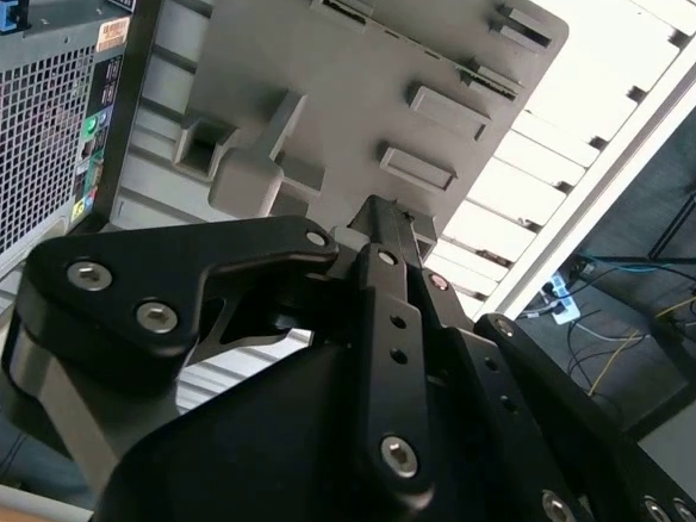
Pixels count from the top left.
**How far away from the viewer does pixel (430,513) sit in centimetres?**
6.7

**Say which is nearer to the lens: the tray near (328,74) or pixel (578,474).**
pixel (578,474)

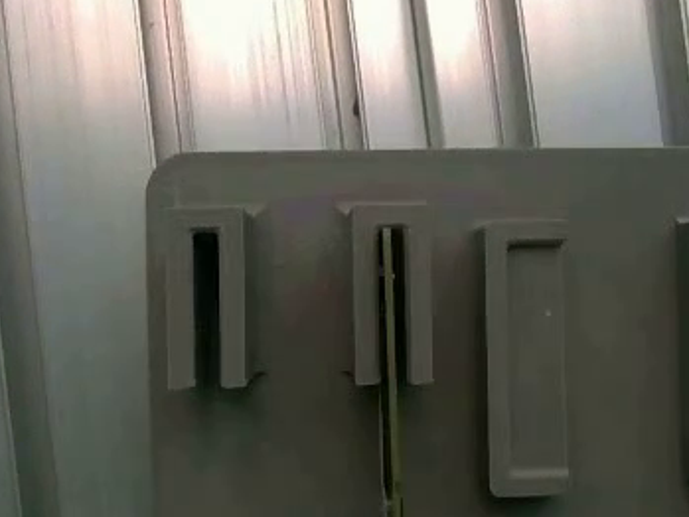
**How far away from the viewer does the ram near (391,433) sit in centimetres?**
15.8

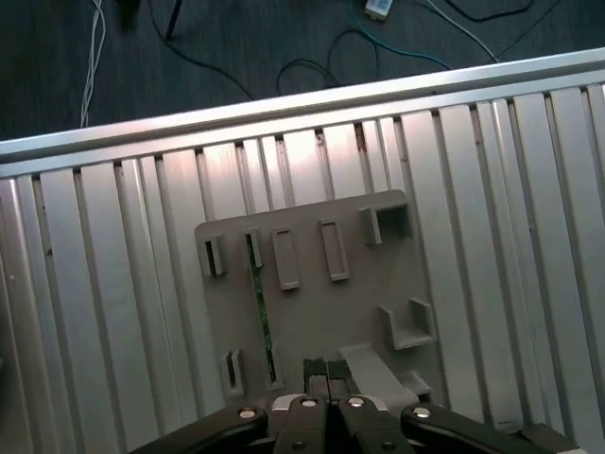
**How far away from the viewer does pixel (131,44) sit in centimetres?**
119.7

